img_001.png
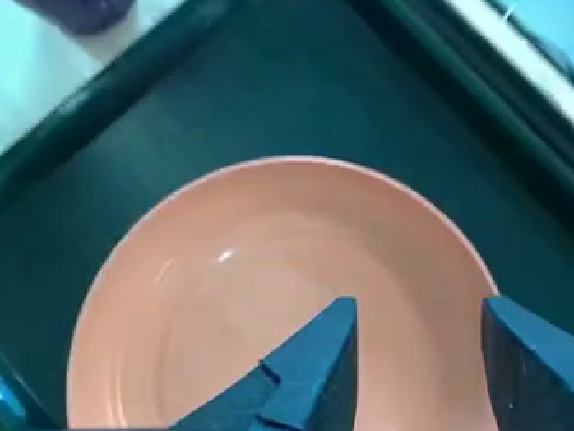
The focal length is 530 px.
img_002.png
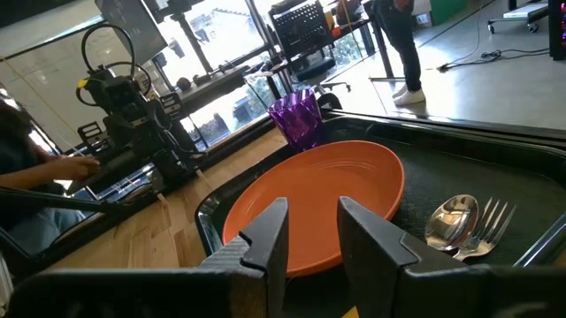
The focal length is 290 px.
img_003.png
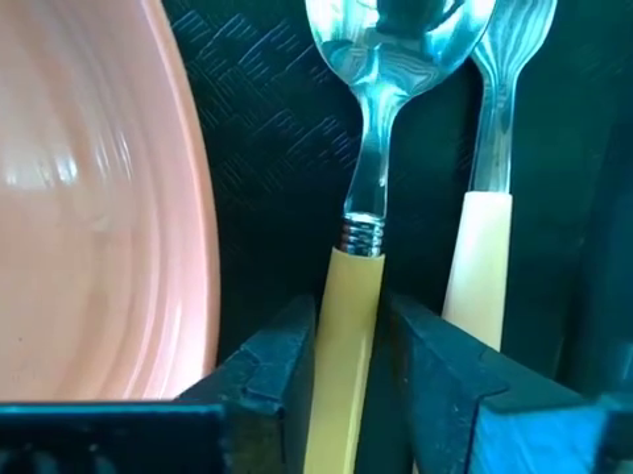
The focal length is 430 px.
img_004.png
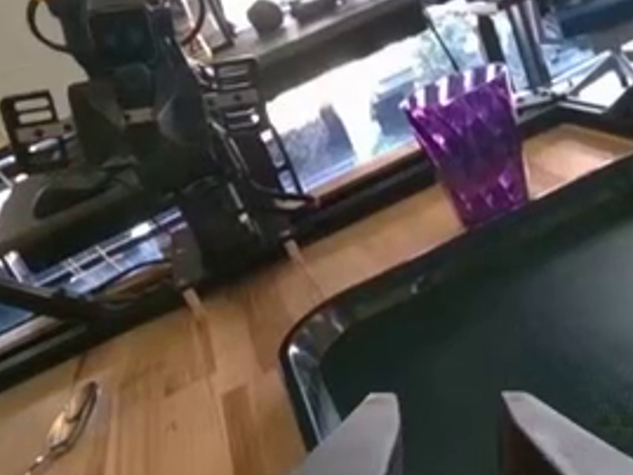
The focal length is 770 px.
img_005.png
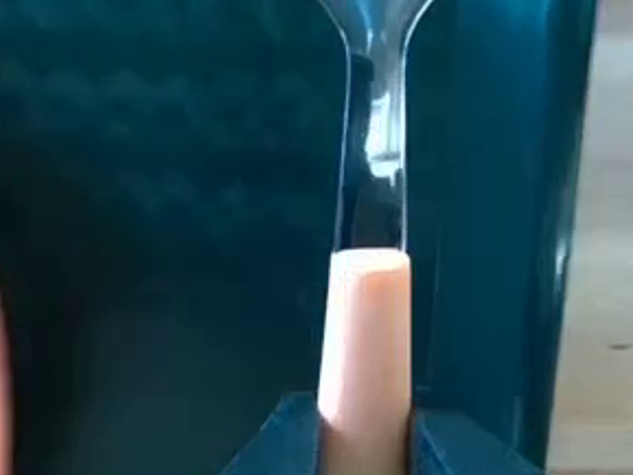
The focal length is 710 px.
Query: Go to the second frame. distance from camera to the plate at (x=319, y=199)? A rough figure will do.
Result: 41 cm
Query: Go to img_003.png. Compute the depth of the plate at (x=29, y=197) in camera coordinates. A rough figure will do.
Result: 11 cm
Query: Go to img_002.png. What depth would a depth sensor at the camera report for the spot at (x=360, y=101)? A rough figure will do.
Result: 304 cm
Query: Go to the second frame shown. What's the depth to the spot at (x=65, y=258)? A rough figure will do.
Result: 64 cm
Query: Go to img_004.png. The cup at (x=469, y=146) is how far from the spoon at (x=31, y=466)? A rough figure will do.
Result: 41 cm
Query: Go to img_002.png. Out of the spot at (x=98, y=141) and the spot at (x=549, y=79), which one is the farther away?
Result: The spot at (x=549, y=79)
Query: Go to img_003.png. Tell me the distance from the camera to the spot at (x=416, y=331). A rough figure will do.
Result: 8 cm
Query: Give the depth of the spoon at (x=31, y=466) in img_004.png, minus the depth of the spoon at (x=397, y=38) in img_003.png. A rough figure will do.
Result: 48 cm
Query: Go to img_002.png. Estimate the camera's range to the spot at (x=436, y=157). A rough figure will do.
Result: 39 cm
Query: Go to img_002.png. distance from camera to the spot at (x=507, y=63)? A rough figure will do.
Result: 242 cm
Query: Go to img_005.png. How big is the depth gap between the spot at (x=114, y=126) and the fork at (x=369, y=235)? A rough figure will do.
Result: 6 cm
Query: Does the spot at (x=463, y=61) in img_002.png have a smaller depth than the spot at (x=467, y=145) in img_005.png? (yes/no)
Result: No
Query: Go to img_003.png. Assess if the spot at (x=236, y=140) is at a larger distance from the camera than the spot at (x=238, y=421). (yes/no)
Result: Yes
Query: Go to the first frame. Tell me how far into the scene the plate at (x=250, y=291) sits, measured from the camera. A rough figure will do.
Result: 34 cm
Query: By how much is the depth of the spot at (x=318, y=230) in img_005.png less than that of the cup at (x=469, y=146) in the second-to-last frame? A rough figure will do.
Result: 43 cm
